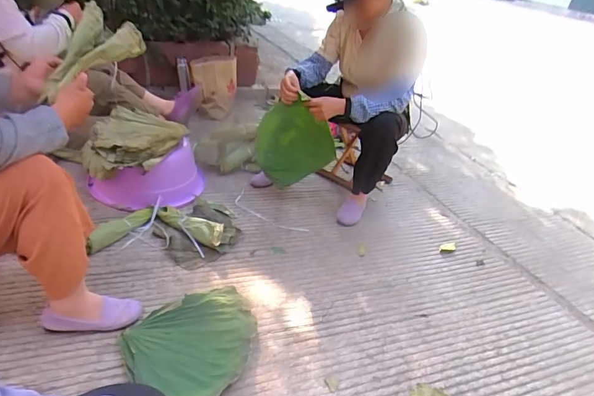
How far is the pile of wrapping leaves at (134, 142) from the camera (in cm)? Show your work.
Edges: (80, 151), (188, 131)
True size ≈ 39.8 cm
Apparent size = √((188 − 80)² + (151 − 131)²) = 110 px
Focal length ≈ 390 px
Depth = focal length × true size / apparent size = 390 × 39.8 / 110 = 141.1 cm
